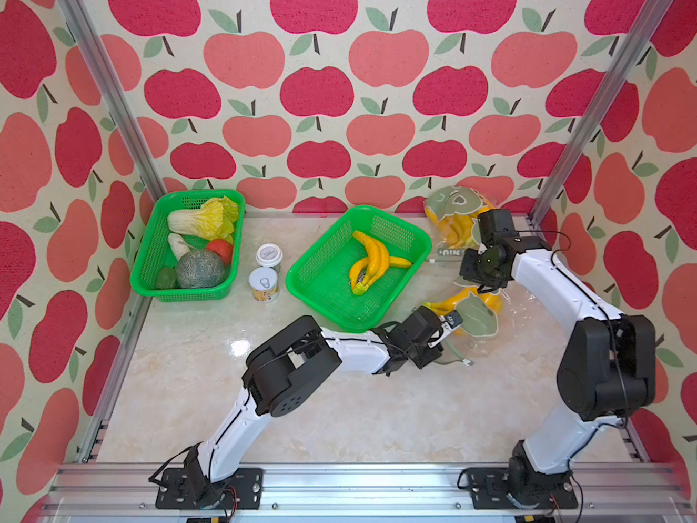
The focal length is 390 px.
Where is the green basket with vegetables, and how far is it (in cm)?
(190, 245), 110.9 cm
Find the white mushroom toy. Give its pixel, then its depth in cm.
(178, 247), 110.0 cm
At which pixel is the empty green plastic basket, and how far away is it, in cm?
(321, 275), 107.7 cm
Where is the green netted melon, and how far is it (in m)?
(199, 268), 0.960 m
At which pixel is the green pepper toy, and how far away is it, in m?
(167, 277), 1.015 m
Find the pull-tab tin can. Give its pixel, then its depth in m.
(263, 281), 1.008 m
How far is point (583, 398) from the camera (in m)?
0.491
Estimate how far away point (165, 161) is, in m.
1.117
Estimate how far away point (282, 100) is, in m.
0.989
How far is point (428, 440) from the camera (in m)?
0.816
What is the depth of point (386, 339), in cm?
74.2
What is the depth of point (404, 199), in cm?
124.1
